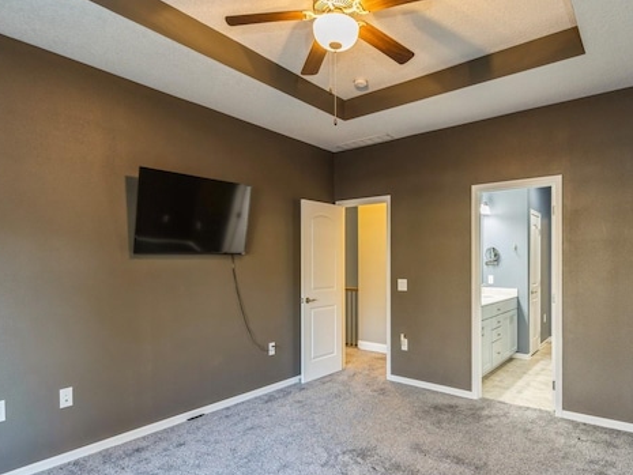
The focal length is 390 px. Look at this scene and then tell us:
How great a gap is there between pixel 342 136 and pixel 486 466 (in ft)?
11.1

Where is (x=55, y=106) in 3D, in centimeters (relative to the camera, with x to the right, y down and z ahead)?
(-172, -85, 285)

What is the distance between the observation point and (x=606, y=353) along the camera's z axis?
112 inches

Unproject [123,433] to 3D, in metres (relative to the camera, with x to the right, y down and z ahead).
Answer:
(-1.44, 1.49, 2.95)

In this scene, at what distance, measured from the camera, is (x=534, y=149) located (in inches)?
132

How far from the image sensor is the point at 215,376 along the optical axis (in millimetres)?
3559

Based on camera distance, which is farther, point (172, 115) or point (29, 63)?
point (172, 115)

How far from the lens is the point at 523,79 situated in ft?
9.33

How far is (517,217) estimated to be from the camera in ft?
16.8

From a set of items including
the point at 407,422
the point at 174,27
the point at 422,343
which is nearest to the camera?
the point at 174,27

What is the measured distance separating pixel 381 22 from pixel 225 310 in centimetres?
267

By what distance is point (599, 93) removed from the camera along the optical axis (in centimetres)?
302

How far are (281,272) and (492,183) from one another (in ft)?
7.63

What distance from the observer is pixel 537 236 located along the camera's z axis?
5.46 m

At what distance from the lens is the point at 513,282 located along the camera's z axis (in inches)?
202

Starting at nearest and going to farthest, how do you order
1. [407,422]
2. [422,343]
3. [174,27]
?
1. [174,27]
2. [407,422]
3. [422,343]

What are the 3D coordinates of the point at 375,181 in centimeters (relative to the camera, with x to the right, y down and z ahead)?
(70, -63, 453)

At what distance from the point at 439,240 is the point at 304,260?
1481 mm

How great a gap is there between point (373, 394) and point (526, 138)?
284cm

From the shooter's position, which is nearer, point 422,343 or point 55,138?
point 55,138

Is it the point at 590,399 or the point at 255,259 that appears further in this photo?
the point at 255,259

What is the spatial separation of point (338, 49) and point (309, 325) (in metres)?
3.00

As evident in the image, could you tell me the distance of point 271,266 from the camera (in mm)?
4150
